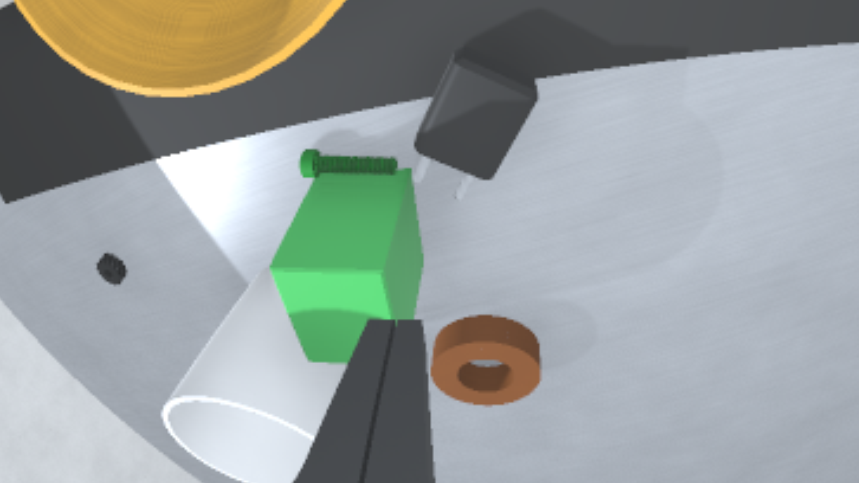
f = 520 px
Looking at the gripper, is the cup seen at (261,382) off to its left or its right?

left

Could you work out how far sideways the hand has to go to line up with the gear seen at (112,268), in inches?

left by 8.2

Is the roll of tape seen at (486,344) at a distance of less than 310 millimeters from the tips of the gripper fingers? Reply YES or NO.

YES

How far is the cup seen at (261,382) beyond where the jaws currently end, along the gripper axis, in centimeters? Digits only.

2.5

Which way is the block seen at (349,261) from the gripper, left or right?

left

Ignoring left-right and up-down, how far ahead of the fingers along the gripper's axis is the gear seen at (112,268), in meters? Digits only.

0.103

